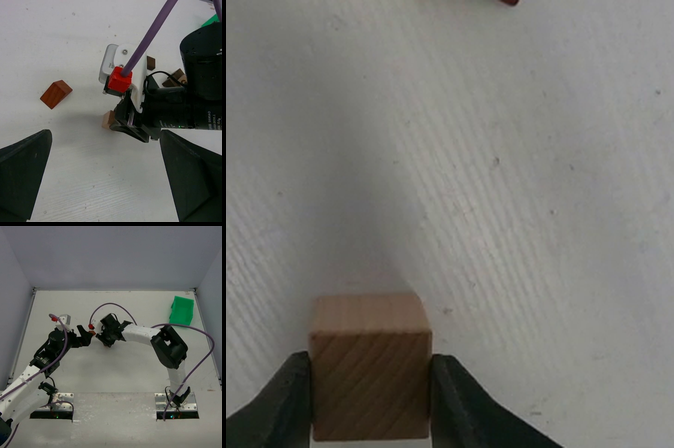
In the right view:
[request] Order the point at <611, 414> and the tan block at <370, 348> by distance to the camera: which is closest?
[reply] The tan block at <370, 348>
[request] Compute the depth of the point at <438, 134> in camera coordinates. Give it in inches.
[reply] Roughly 7 in
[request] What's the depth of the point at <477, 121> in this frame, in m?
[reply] Roughly 0.17 m
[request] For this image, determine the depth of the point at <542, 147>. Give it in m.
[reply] Roughly 0.17 m
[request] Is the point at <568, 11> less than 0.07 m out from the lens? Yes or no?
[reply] No
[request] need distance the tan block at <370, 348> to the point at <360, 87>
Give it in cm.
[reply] Roughly 7 cm
